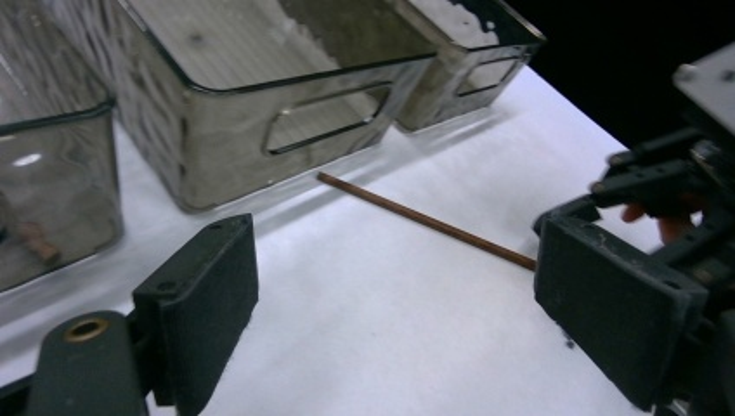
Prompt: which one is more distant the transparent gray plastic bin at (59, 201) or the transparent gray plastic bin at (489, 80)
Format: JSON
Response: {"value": "transparent gray plastic bin at (489, 80)"}

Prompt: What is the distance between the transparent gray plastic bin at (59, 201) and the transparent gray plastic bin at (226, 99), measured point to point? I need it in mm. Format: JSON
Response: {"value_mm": 63}

